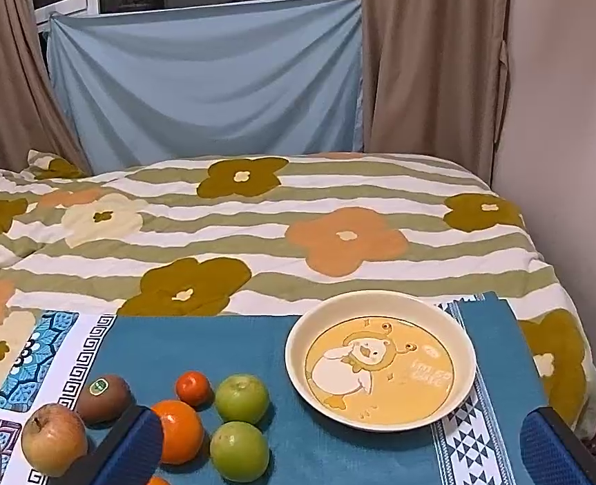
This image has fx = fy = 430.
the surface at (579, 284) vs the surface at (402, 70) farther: surface at (402, 70)
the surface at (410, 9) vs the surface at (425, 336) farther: surface at (410, 9)
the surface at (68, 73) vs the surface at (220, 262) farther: surface at (68, 73)
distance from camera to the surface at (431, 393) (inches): 16
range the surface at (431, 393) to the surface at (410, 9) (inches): 52
